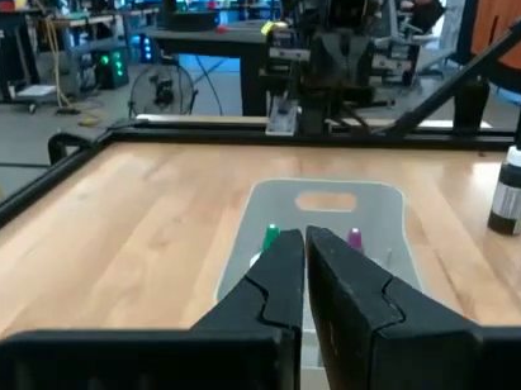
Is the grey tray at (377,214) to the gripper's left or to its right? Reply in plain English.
Right, no doubt.
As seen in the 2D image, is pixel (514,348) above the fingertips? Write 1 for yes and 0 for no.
0.
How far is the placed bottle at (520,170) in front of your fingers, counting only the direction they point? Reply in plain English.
Estimated 305 mm.
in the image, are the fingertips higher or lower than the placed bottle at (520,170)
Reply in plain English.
The fingertips are lower in the image.
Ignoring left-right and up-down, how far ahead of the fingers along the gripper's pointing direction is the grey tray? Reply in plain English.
Roughly 258 mm.
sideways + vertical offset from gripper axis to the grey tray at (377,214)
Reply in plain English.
You'd move 98 mm right and 123 mm down.
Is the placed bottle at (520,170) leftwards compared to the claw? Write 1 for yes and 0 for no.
0
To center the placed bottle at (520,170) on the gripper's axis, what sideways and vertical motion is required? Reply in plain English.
You'd move 259 mm right and 95 mm down.
